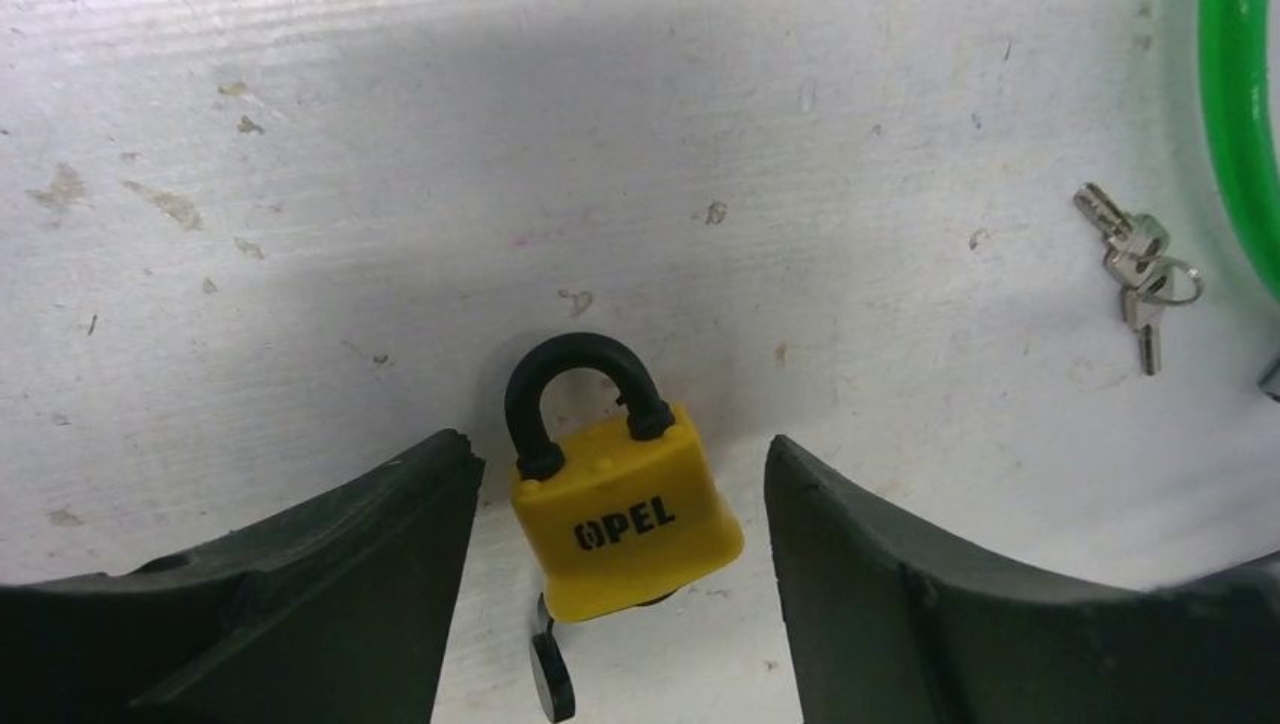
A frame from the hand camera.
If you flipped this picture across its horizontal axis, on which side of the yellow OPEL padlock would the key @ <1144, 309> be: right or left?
right
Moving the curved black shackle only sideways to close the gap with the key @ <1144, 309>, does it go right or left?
right
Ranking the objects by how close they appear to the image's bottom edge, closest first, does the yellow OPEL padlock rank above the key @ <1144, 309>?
yes
